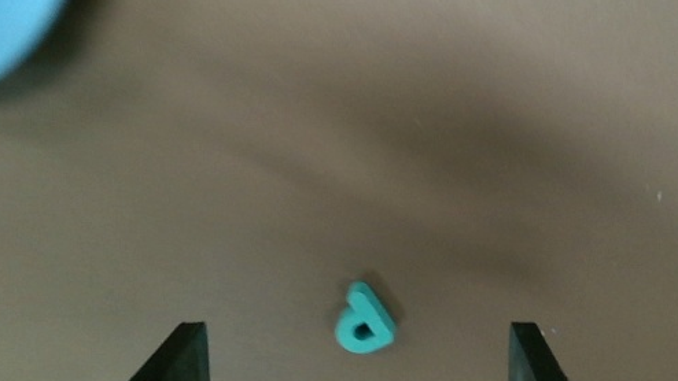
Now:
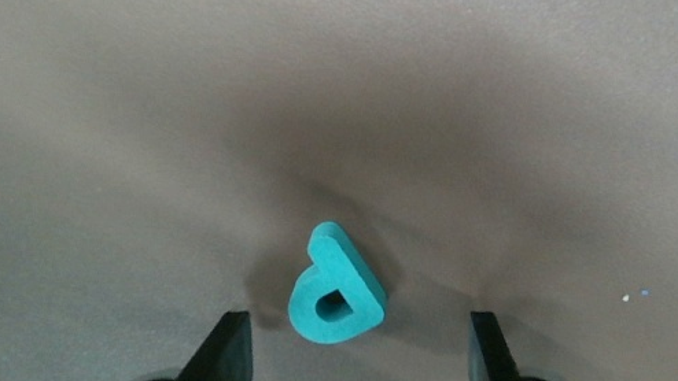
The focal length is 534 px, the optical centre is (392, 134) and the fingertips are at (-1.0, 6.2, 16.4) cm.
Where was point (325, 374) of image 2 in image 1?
[357, 371]
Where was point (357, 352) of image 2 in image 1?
[376, 358]
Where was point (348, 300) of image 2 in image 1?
[371, 329]
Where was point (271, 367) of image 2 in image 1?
[323, 365]
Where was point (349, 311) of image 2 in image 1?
[371, 335]
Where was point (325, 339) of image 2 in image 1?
[357, 350]
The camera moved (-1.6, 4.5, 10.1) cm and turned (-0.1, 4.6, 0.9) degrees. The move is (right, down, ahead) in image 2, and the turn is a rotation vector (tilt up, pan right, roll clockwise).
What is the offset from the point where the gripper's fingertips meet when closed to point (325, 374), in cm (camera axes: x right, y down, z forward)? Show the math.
In image 1: (357, 371)
Lens distortion: small
Without the rotation = (357, 371) rotated by (0.1, -4.6, -0.9) degrees = (317, 373)
Shift in x = 317 - 325 = -8 px, too small to triangulate
Depth ≈ 16.2 cm
Right of the camera = (x - centre x) * depth / focal length = (325 - 392) * 16.2 / 534 = -2.0 cm
Down from the camera = (y - centre y) * depth / focal length = (374 - 134) * 16.2 / 534 = 7.3 cm
Offset = (right, down, depth) - fingertips = (-2.0, 7.3, 16.2) - (-1.0, 6.2, 16.4) = (-1.0, 1.1, -0.2) cm
Would closing now pinch that exact spot? maybe
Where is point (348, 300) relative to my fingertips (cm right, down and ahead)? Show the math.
In image 1: (371, 329)
Lens distortion: small
Without the rotation = (371, 329) rotated by (0.1, -4.6, -0.9) degrees = (331, 330)
Shift in y = 330 - 300 = 30 px
Pixels from centre = 330 - 134 = 196 px
Depth = (focal length * move down - pixels from centre * move ahead) / shift = (534 * 4.5 - 196 * 10.1) / 30 = (2403 - 1979.6) / 30 = 423.4 / 30 = 14.1 cm
Right of the camera = (x - centre x) * depth / focal length = (348 - 392) * 14.1 / 534 = -1.2 cm
Down from the camera = (y - centre y) * depth / focal length = (300 - 134) * 14.1 / 534 = 4.4 cm
Offset = (right, down, depth) - fingertips = (-1.2, 4.4, 14.1) - (-1.0, 6.2, 16.4) = (-0.2, -1.8, -2.3) cm
Would closing now pinch that exact spot? no
